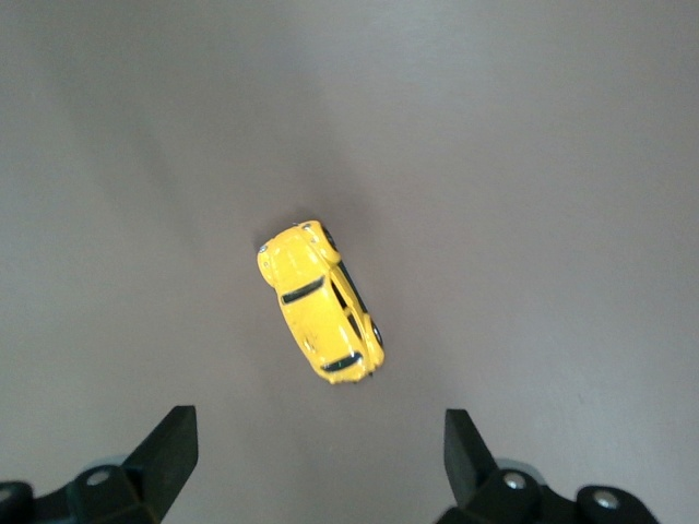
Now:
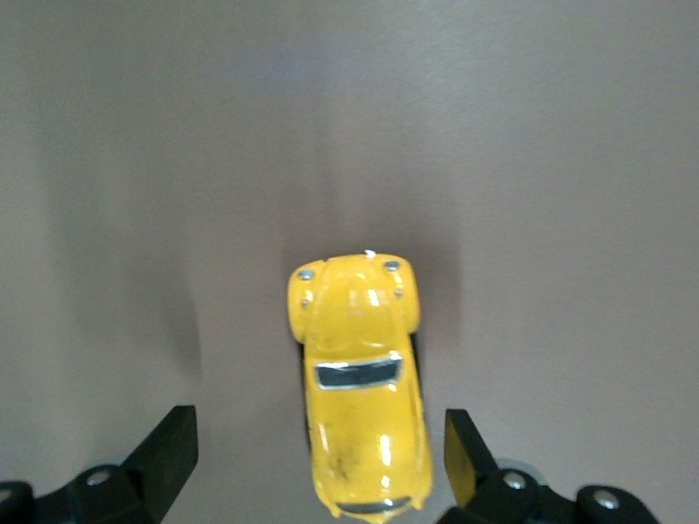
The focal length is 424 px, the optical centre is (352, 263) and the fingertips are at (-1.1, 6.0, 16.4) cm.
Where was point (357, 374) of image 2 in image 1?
[303, 292]
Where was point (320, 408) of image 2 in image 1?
[290, 317]
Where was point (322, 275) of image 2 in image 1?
[271, 246]
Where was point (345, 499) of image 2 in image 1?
[321, 362]
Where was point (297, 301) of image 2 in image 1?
[263, 264]
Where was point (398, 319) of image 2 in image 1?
[317, 255]
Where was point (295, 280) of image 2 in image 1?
[259, 253]
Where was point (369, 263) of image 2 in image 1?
[295, 230]
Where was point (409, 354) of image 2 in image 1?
[331, 273]
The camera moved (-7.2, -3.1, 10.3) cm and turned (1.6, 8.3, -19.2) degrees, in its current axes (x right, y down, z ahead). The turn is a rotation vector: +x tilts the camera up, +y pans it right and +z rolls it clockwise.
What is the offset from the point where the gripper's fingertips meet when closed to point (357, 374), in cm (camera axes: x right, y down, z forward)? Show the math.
In image 1: (303, 292)
Lens distortion: small
Corrected for the turn = (303, 292) rotated by (-1.6, -8.3, 19.2) degrees = (231, 276)
Parallax in x = 231 - 357 = -126 px
Pixels from centre = 231 - 352 = -121 px
Depth = (focal length * move right - pixels from centre * move ahead) / parallax = (424 * (-7.2) - (-121) * 10.3) / (-126) = (-3052.8 - (-1246.3)) / (-126) = -1806.5 / (-126) = 14.3 cm
Right of the camera = (x - centre x) * depth / focal length = (357 - 352) * 14.3 / 424 = 0.2 cm
Down from the camera = (y - centre y) * depth / focal length = (374 - 263) * 14.3 / 424 = 3.7 cm
From the fingertips = (right, down, depth) - fingertips = (0.2, 3.7, 14.3) - (-1.1, 6.0, 16.4) = (1.3, -2.3, -2.1) cm
Between the fingers? no
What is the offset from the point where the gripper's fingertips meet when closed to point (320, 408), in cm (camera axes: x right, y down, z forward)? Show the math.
In image 1: (290, 317)
Lens distortion: small
Corrected for the turn = (290, 317) rotated by (-1.6, -8.3, 19.2) degrees = (209, 296)
Parallax in y = 296 - 408 = -112 px
Pixels from centre = 296 - 263 = 33 px
Depth = (focal length * move down - pixels from centre * move ahead) / parallax = (424 * (-3.1) - 33 * 10.3) / (-112) = (-1314.4 - 339.9) / (-112) = -1654.3 / (-112) = 14.8 cm
Right of the camera = (x - centre x) * depth / focal length = (320 - 352) * 14.8 / 424 = -1.1 cm
Down from the camera = (y - centre y) * depth / focal length = (408 - 263) * 14.8 / 424 = 5.1 cm
From the fingertips = (right, down, depth) - fingertips = (-1.1, 5.1, 14.8) - (-1.1, 6.0, 16.4) = (0.0, -0.9, -1.6) cm
Between the fingers? maybe
